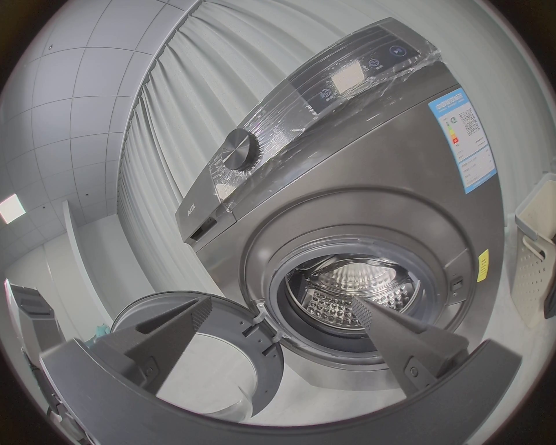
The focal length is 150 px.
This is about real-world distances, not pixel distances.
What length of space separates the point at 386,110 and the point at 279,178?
14.8cm

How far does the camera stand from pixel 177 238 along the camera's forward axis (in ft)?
4.37

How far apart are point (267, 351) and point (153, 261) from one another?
2718mm

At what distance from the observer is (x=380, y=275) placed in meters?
0.46

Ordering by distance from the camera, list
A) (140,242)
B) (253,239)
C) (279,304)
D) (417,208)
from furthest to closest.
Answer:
(140,242) → (279,304) → (253,239) → (417,208)

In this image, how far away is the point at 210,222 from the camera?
286 mm

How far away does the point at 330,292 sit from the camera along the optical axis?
0.51 meters

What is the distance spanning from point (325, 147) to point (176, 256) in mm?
1849

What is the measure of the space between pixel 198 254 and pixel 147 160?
5.498 ft

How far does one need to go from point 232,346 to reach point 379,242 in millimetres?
354

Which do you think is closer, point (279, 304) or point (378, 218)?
point (378, 218)

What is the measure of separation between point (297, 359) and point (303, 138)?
0.53 m

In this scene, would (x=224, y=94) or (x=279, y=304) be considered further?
(x=224, y=94)

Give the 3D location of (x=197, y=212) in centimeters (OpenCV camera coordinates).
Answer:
(-16.6, -2.0, 28.7)

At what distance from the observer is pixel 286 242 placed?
0.780ft

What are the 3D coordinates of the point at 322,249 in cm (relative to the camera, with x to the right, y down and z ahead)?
(6.2, 3.8, 20.4)

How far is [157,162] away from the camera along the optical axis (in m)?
1.15

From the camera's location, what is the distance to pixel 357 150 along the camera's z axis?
0.468 ft

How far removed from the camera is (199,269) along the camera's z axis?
1.33 meters

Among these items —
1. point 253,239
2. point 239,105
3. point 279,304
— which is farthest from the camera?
point 239,105

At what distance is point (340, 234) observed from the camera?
0.20m

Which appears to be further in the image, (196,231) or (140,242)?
(140,242)

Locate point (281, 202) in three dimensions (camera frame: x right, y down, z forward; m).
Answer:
(0.004, -0.026, 0.204)
